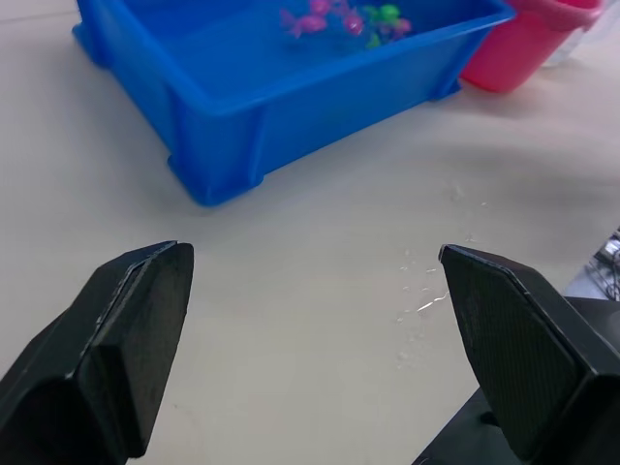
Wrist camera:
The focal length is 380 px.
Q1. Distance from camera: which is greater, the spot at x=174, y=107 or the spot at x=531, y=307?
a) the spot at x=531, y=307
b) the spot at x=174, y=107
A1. b

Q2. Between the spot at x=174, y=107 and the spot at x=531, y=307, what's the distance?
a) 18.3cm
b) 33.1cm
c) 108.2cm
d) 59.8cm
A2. a

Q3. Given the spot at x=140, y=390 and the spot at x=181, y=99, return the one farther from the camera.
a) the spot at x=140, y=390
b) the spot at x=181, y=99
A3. b

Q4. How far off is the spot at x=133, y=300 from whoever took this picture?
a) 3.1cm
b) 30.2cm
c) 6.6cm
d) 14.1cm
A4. c

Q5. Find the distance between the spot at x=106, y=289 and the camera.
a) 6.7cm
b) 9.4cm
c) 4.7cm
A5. a

